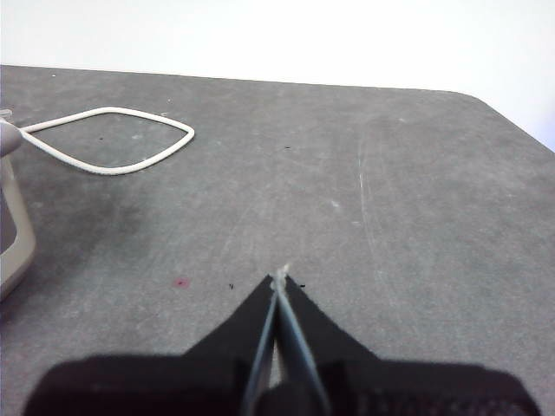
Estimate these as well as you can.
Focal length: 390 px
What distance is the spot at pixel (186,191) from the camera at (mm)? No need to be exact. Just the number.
386
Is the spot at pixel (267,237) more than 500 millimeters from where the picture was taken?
No.
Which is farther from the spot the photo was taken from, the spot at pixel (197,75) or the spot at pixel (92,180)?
spot at pixel (197,75)
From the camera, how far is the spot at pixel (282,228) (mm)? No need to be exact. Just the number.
348
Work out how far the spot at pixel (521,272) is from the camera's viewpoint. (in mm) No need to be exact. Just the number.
325
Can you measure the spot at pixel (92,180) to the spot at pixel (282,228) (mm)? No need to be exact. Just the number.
195
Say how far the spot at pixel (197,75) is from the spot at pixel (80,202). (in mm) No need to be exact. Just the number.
424
